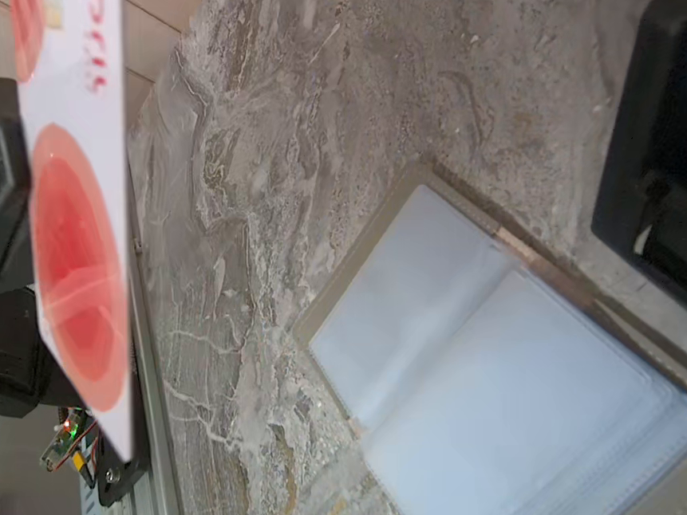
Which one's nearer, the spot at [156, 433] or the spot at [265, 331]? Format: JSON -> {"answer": "spot at [265, 331]"}
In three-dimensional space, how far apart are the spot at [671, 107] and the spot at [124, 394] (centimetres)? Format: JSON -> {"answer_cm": 13.2}
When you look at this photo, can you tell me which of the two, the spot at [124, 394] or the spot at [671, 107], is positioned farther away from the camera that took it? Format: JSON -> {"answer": "spot at [671, 107]"}
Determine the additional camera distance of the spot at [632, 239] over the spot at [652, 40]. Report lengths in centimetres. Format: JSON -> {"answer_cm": 3.2}
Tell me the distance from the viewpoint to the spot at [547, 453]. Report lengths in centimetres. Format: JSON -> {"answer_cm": 18.9}
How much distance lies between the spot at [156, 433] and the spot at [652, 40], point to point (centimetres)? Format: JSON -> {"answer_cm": 35.7}
